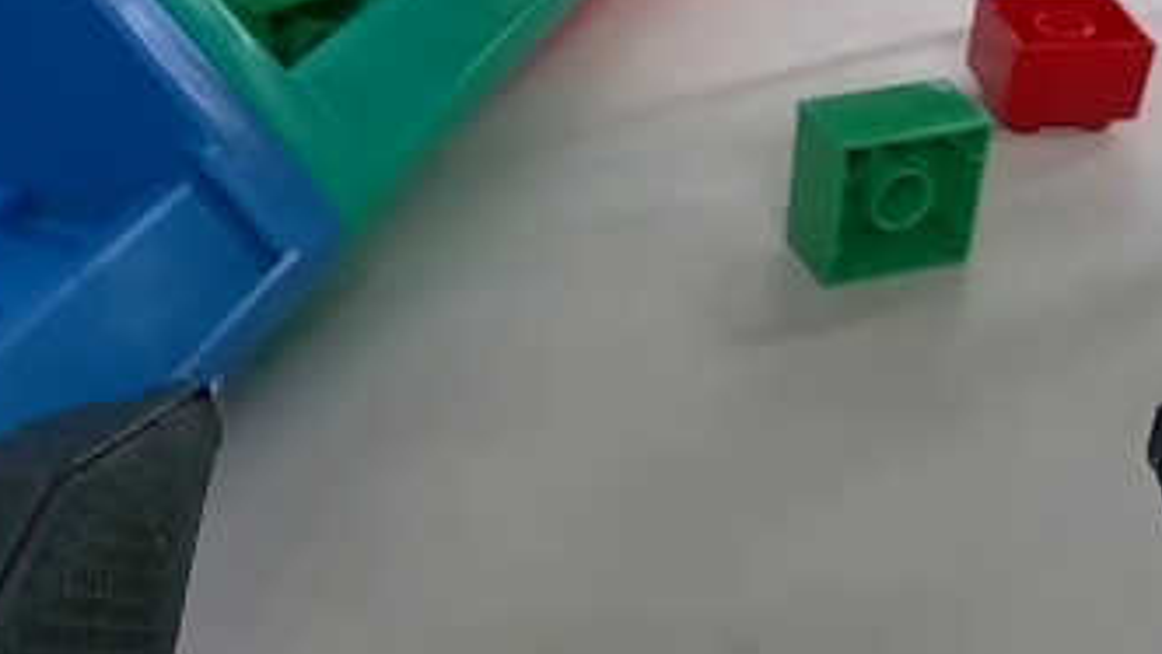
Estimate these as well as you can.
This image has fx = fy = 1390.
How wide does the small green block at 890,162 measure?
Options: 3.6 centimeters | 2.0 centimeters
3.6 centimeters
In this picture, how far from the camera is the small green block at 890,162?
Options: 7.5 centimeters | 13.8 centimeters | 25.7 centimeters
25.7 centimeters
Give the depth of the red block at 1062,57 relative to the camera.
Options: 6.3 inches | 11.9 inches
11.9 inches
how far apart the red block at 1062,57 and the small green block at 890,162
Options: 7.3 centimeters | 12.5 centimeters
7.3 centimeters
